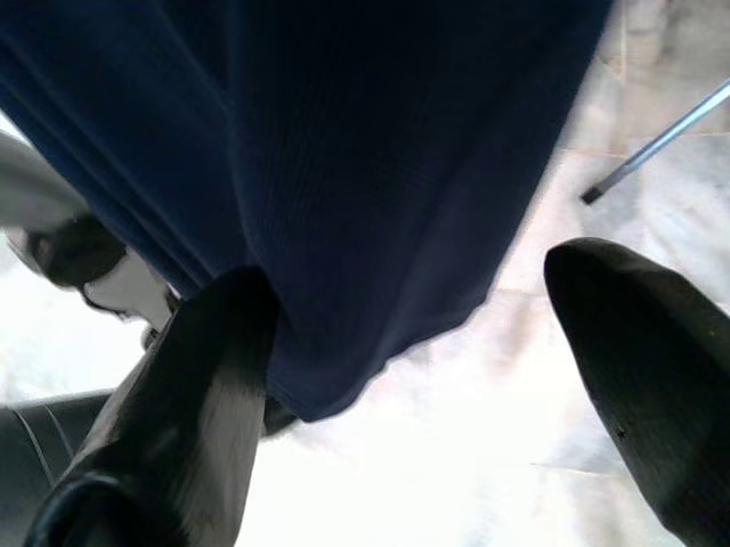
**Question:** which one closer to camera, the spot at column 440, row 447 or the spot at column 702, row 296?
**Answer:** the spot at column 702, row 296

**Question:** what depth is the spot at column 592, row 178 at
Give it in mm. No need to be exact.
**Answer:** 824 mm

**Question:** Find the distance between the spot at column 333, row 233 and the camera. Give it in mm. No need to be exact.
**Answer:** 76 mm

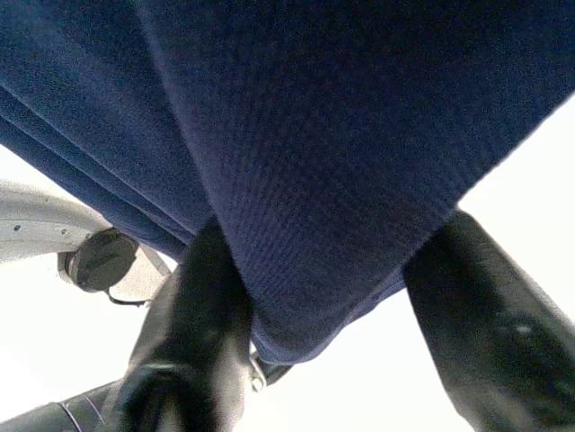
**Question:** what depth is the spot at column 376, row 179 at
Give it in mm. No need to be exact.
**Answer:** 54 mm

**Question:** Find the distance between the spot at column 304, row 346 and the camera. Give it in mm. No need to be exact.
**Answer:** 87 mm

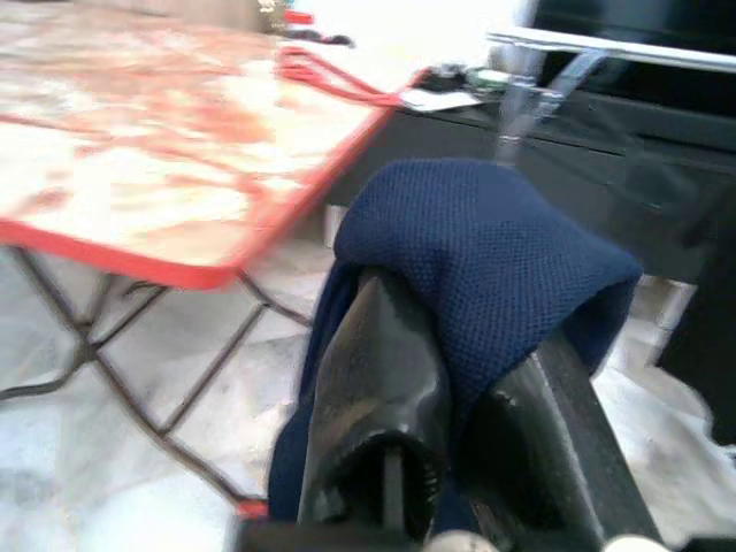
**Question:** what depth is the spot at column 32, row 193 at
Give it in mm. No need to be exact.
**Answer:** 309 mm

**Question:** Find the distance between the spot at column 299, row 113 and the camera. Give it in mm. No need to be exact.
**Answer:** 532 mm

